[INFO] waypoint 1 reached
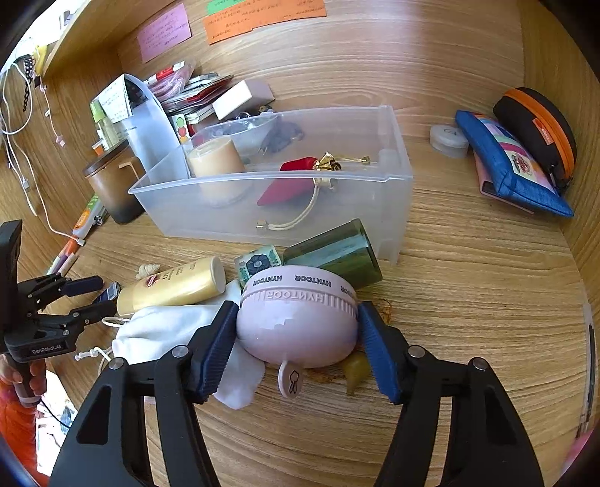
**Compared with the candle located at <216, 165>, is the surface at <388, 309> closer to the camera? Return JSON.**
{"value": true}

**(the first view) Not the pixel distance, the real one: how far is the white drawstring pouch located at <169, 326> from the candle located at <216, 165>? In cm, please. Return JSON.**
{"value_cm": 17.4}

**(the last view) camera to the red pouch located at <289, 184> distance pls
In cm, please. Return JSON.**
{"value_cm": 13.9}

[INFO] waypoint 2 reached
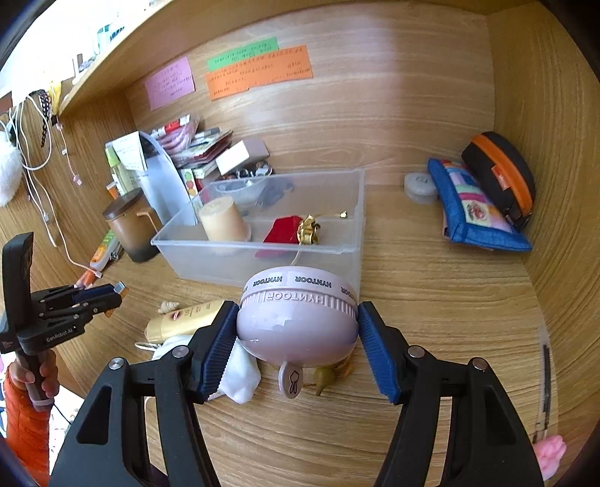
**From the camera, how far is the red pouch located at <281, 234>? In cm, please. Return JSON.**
{"value_cm": 31.0}

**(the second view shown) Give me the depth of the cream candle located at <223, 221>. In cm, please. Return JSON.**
{"value_cm": 29.5}

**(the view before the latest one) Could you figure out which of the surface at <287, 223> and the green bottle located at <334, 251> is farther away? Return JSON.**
{"value": "surface at <287, 223>"}

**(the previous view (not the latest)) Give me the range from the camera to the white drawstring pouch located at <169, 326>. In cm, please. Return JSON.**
{"value_cm": 10.9}

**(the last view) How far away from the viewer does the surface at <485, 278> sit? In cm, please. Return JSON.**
{"value_cm": 20.7}

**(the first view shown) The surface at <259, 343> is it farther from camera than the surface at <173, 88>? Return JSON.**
{"value": false}

